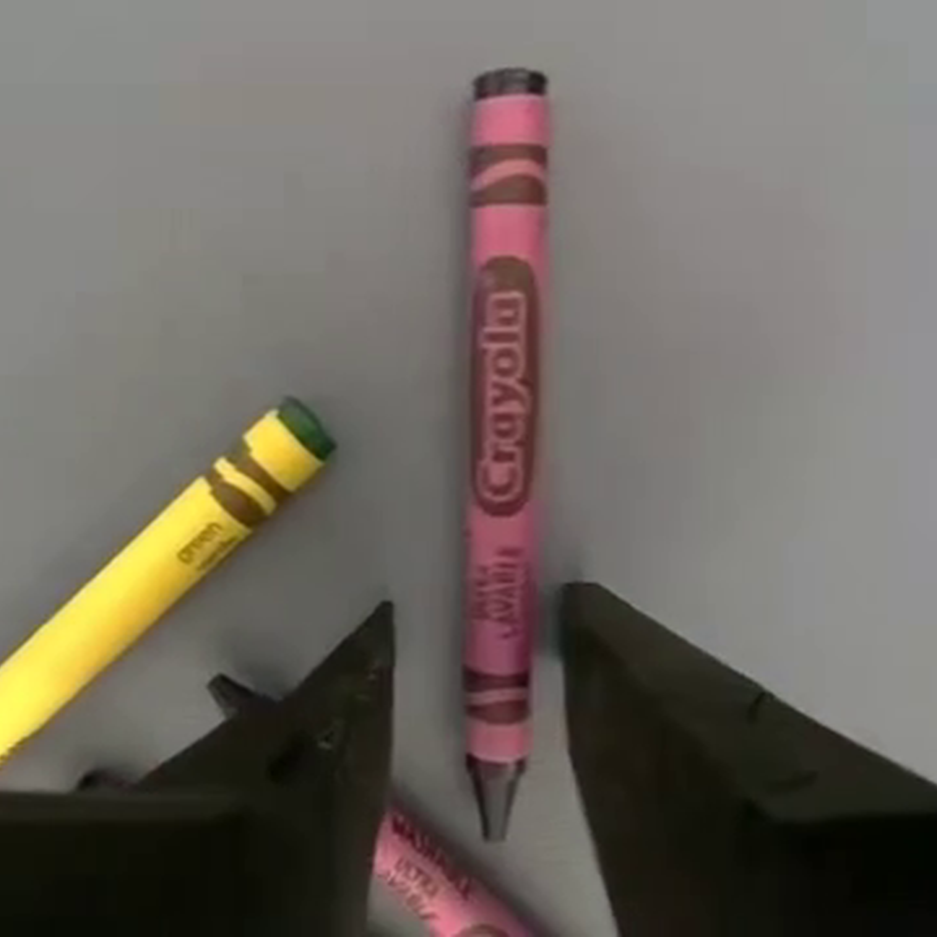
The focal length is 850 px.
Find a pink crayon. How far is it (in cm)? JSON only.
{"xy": [503, 391], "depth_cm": 9.7}
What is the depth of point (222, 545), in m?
0.097
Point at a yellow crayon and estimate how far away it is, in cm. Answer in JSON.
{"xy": [121, 599], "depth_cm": 9.7}
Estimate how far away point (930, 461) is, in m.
0.109
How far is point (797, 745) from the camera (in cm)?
6.3
